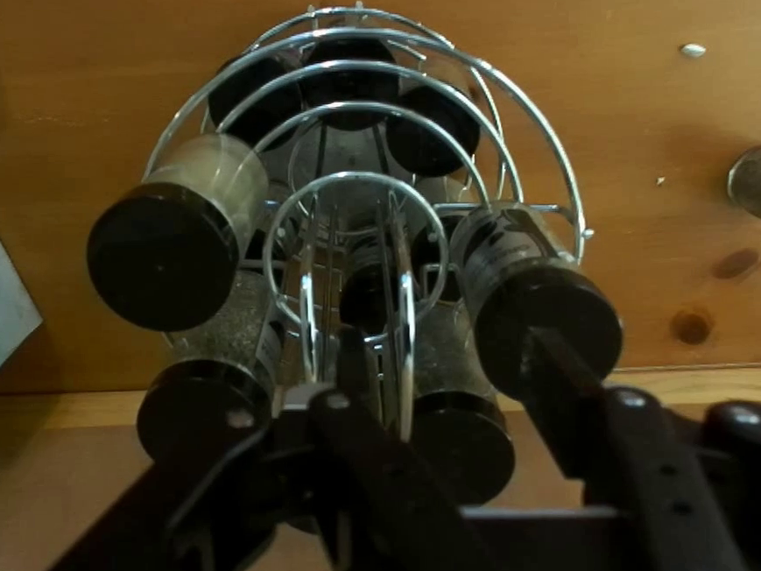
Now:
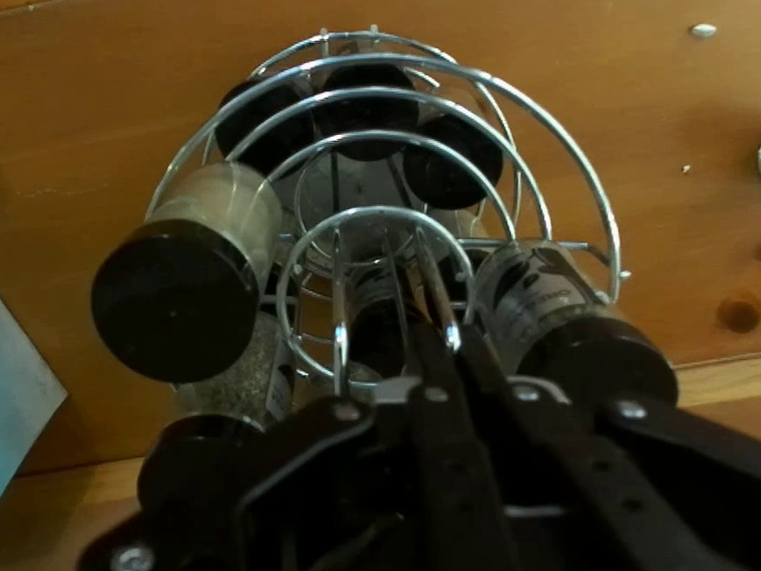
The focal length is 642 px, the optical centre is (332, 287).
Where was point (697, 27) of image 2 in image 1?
[687, 46]
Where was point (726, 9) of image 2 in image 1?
[716, 32]
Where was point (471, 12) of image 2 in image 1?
[478, 2]
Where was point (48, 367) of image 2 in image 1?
[26, 292]
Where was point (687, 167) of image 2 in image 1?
[661, 179]
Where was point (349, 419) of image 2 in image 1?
on the gripper
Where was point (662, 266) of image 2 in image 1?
[625, 271]
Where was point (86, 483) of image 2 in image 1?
[50, 409]
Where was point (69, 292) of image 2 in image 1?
[56, 221]
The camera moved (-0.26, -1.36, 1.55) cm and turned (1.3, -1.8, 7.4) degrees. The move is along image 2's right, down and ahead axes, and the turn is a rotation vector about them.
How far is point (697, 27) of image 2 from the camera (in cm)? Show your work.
In image 1: (687, 46)
Lens distortion: small
With the camera's turn undone = (687, 46) rotated by (-1.3, 1.8, -7.4) degrees = (677, 13)
Shift in x = 677 − 697 = -20 px
Pixels from centre = 677 − 332 = 345 px
Depth = (focal length × move right − pixels from centre × move ahead) ÷ shift = (642 × (-0.26) − 345 × 1.55) ÷ (-20) = (-166.92 − 534.75) ÷ (-20) = -701.67 ÷ (-20) = 35.1 cm
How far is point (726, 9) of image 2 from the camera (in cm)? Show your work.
In image 1: (716, 32)
Lens distortion: small
With the camera's turn undone = (716, 32) rotated by (-1.3, 1.8, -7.4) degrees = (704, -5)
Shift in x = 704 − 726 = -22 px
Pixels from centre = 704 − 332 = 372 px
Depth = (focal length × move right − pixels from centre × move ahead) ÷ shift = (642 × (-0.26) − 372 × 1.55) ÷ (-22) = (-166.92 − 576.6) ÷ (-22) = -743.52 ÷ (-22) = 33.8 cm
